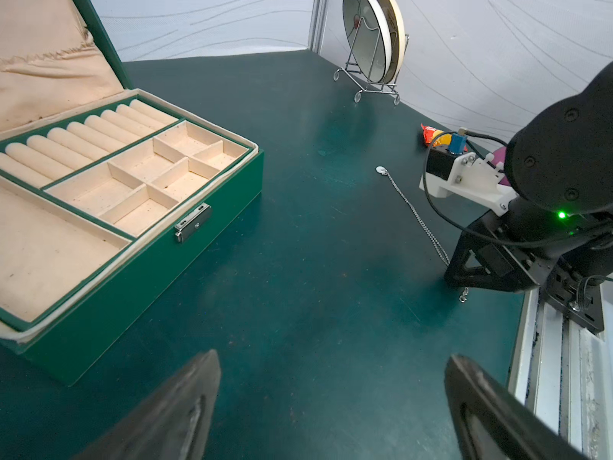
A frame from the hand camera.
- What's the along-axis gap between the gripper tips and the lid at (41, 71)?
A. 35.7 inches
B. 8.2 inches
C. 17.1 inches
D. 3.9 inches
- B. 8.2 inches
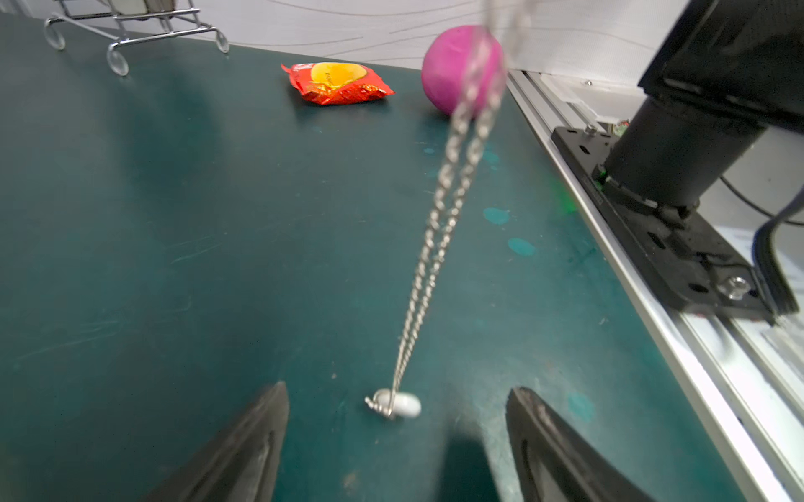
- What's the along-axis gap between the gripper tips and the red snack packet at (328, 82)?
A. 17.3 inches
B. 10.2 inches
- B. 10.2 inches
